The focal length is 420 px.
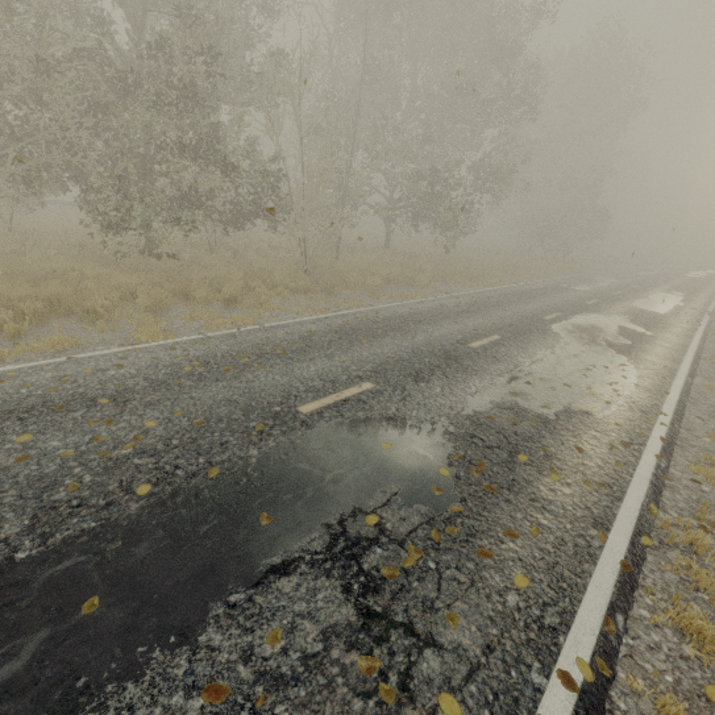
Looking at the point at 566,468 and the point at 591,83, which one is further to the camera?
the point at 591,83

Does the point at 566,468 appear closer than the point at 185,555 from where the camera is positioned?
No

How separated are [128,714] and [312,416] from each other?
3.46 m

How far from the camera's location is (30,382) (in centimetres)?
550

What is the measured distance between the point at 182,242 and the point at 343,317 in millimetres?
11060

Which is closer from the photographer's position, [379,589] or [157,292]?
[379,589]

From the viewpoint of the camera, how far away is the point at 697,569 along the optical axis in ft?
12.4

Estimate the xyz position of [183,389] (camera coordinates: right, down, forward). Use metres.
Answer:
(-2.37, 0.44, 5.71)

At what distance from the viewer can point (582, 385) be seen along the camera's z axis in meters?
7.84

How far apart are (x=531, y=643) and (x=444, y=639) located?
636 mm

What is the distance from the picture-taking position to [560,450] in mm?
5432

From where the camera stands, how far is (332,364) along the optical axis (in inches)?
284

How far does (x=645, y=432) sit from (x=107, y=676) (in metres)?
7.11

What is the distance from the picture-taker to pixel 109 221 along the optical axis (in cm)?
1186

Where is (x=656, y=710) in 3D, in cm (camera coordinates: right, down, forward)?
(190, 225, 261)

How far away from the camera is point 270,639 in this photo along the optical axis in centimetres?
261

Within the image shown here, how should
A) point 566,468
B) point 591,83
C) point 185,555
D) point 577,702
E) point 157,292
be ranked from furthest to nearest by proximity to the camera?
point 591,83
point 157,292
point 566,468
point 185,555
point 577,702

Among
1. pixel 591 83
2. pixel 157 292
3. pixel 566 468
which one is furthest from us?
pixel 591 83

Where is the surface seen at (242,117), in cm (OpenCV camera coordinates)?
(-421, -874, 1578)

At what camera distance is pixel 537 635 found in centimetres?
295

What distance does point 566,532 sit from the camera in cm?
401

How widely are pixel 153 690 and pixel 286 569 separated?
1.08 metres

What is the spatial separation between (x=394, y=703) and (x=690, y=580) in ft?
10.5
